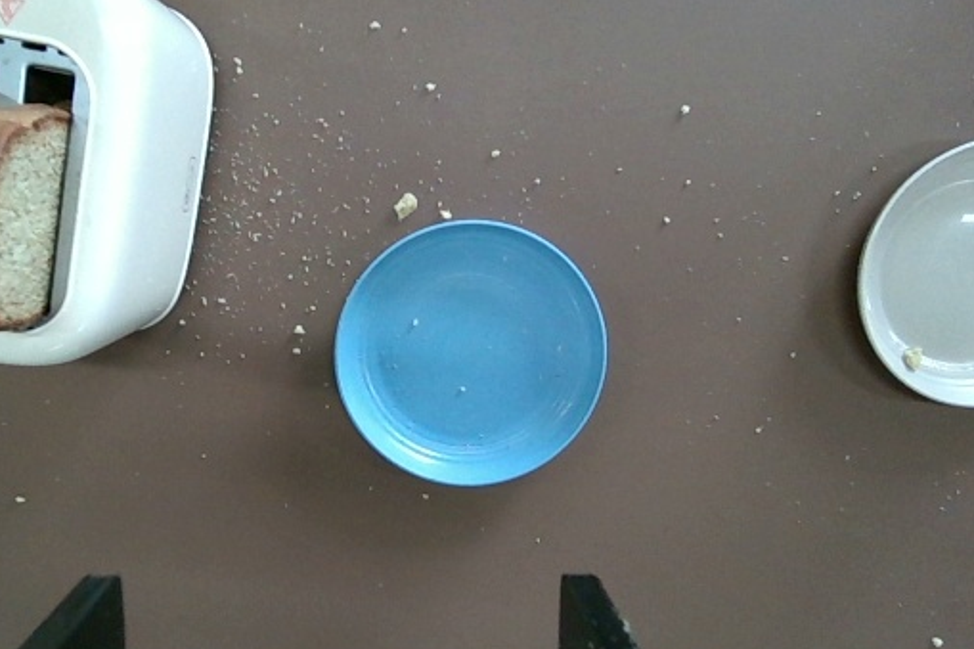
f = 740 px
* **the blue plate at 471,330 distance (gripper tips):** 40 cm
* **the slice at 8,159 L-R distance from jaws:** Left by 16 cm
* **hand-cam up/down offset from the gripper axis to the slice at 8,159:** Up by 11 cm
